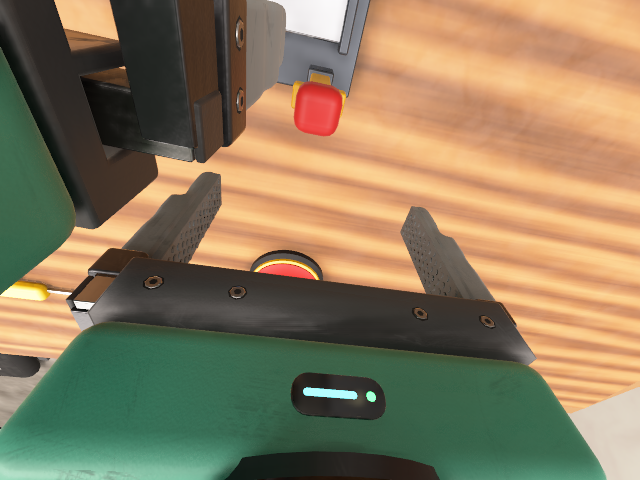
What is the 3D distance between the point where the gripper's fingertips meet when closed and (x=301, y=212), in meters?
0.197

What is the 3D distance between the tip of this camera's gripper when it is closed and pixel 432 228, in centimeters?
6.6

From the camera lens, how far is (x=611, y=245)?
0.389 m

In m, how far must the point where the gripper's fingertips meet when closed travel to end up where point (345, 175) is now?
0.175

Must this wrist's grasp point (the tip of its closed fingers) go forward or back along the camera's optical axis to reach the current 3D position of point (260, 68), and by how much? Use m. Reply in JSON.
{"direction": "back", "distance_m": 0.093}

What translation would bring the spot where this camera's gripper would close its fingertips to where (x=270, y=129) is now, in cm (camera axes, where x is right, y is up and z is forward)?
(-5.1, 9.8, 13.0)

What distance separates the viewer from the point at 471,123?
288 mm

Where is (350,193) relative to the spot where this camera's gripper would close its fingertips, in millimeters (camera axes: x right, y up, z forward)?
(40, 37, 177)

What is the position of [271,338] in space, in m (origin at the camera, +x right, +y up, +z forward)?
(-0.011, -0.023, 0.063)

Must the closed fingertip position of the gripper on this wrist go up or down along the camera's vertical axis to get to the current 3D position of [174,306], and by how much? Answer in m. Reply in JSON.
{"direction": "down", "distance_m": 0.037}

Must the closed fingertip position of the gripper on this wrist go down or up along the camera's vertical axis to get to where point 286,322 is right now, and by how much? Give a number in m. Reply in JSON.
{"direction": "down", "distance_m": 0.041}

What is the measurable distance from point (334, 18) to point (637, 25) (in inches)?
10.42

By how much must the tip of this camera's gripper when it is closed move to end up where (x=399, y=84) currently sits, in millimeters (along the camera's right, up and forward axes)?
(79, 130, 103)

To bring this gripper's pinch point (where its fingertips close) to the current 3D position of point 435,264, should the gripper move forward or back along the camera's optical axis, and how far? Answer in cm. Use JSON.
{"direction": "back", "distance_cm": 3.5}

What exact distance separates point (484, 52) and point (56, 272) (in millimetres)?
633

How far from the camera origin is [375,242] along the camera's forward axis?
389 mm

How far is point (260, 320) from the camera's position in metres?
0.066

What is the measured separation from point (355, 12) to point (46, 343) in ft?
2.565

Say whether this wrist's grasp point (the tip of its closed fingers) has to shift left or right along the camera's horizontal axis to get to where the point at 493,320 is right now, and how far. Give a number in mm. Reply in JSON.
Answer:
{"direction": "right", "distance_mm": 53}

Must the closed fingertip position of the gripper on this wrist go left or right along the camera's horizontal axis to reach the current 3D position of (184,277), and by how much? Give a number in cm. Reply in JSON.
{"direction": "left", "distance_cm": 3.4}
